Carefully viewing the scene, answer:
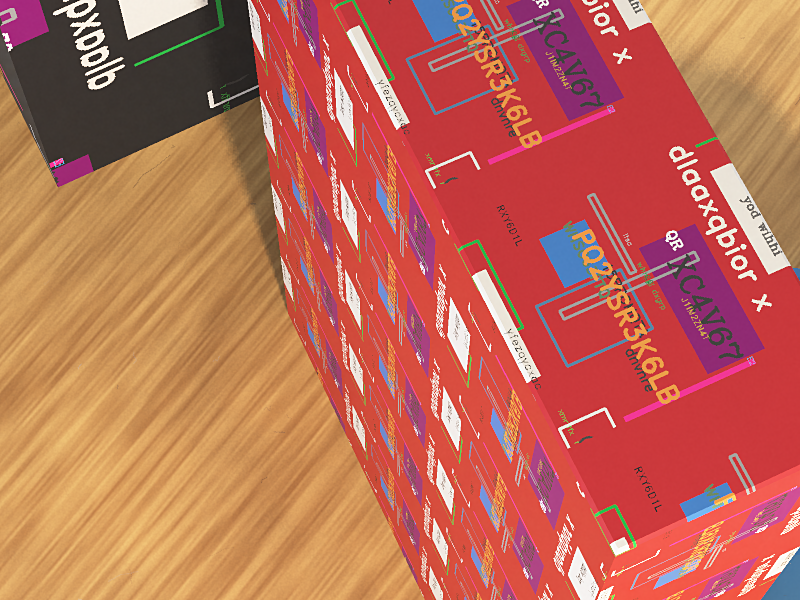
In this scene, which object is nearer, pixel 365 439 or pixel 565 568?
pixel 565 568

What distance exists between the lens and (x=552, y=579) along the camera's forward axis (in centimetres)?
44.1

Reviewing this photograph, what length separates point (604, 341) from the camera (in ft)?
1.263

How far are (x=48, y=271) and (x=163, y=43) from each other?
0.096 meters

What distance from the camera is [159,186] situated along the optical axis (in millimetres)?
733

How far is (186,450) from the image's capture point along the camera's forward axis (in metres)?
0.699

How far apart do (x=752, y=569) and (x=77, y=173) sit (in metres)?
0.347

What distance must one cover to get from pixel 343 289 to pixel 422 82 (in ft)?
0.537

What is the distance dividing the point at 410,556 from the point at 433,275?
256 millimetres

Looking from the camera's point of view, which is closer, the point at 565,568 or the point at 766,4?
the point at 565,568

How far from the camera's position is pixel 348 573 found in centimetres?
68.4

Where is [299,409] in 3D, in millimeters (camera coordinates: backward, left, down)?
(-704, 34, 37)

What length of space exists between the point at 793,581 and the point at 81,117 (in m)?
0.276

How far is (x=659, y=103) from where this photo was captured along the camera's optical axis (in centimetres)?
40.2

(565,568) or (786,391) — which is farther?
(565,568)

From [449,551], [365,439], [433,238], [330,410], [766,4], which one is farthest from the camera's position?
[766,4]

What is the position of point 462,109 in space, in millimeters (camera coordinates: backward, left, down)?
(-402, -12, -37)

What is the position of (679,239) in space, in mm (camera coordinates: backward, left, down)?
(-392, -52, -11)

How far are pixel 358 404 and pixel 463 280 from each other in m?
0.238

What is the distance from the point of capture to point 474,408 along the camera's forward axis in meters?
0.446

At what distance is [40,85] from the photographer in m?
0.664

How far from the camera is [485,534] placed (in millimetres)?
503

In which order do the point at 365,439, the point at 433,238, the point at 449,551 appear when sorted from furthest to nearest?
the point at 365,439, the point at 449,551, the point at 433,238
